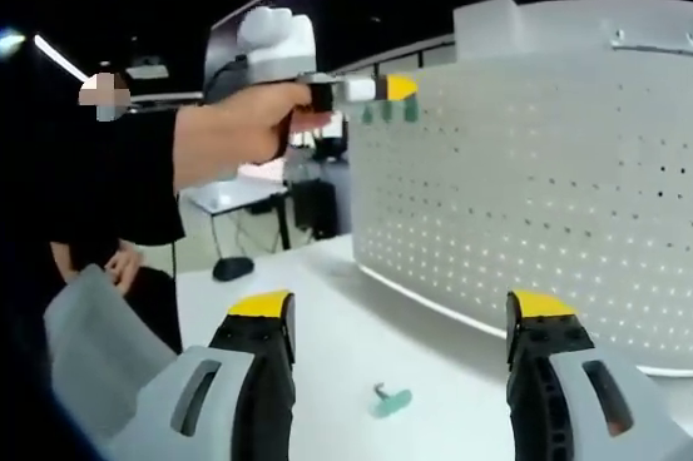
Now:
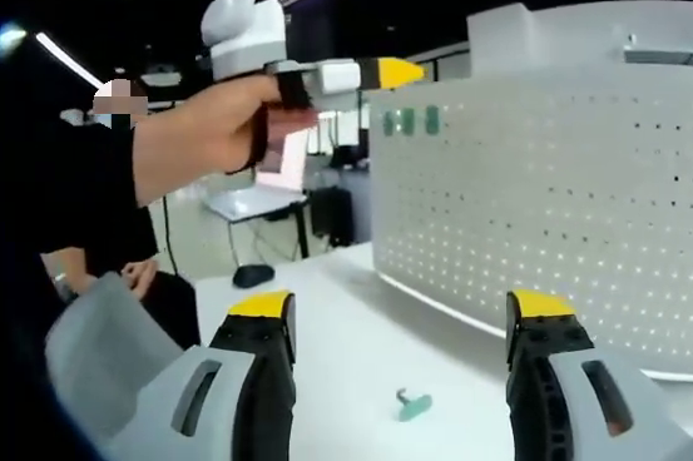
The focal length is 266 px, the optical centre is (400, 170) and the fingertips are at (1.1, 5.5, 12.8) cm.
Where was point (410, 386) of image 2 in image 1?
[389, 380]
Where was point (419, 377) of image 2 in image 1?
[398, 371]
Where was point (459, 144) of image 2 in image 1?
[438, 132]
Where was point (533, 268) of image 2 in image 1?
[514, 259]
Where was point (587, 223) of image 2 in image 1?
[569, 213]
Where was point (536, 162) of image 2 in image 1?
[518, 149]
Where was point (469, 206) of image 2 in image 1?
[448, 195]
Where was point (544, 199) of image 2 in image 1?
[525, 188]
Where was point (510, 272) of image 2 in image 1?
[491, 263]
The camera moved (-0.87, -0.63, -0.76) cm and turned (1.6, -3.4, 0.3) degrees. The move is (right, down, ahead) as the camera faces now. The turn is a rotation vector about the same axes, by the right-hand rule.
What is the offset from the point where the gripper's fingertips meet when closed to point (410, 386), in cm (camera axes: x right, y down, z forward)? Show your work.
Same point in image 1: (389, 380)
Lens distortion: too large to triangulate
Estimated depth ≈ 24.0 cm
Right of the camera ≈ 1.3 cm
Down from the camera ≈ 25.9 cm
Offset = (right, down, depth) - fingertips = (1.3, 25.9, 24.0) - (1.1, 5.5, 12.8) = (0.2, 20.4, 11.2) cm
Between the fingers? no
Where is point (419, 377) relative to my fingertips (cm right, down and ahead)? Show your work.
Same point in image 1: (398, 371)
Lens distortion: too large to triangulate
Estimated depth ≈ 25.4 cm
Right of the camera ≈ 2.4 cm
Down from the camera ≈ 25.6 cm
Offset = (right, down, depth) - fingertips = (2.4, 25.6, 25.4) - (1.1, 5.5, 12.8) = (1.3, 20.1, 12.6) cm
Between the fingers? no
